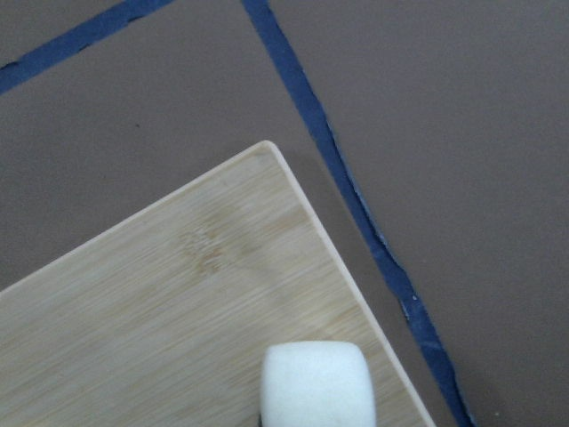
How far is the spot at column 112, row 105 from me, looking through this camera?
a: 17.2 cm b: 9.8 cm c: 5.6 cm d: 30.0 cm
a
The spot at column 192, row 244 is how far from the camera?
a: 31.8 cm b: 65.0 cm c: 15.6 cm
c
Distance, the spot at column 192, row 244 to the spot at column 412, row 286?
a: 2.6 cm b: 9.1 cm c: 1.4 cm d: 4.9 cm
b
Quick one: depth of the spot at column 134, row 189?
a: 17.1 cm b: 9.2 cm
a
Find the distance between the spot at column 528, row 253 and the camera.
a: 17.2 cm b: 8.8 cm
a
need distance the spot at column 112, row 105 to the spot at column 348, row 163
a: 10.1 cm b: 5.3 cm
a
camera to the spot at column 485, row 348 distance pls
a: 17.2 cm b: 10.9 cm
a
